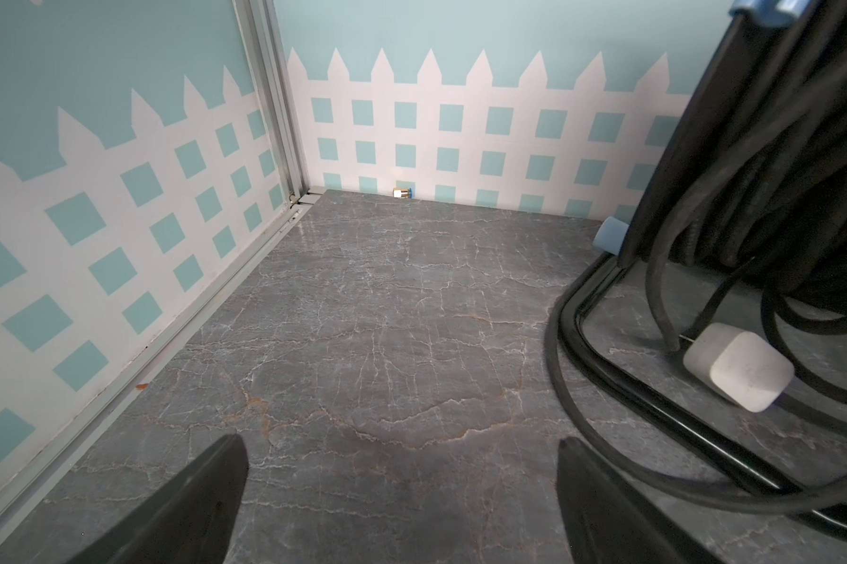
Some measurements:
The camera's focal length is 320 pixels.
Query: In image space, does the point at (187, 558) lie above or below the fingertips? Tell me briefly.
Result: In the 2D image, the point at (187, 558) is below the fingertips.
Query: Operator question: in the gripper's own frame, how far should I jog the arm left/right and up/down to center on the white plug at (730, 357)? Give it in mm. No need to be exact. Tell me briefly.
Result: Shift 205 millimetres right and 42 millimetres down.
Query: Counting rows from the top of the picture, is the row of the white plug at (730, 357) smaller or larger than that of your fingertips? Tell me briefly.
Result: The row number is smaller for the white plug at (730, 357).
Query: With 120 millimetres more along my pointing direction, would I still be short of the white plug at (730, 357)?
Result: No
